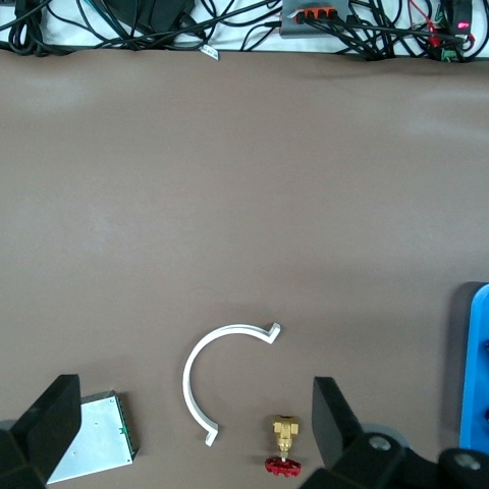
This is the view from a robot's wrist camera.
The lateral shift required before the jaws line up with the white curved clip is 7.8 centimeters right.
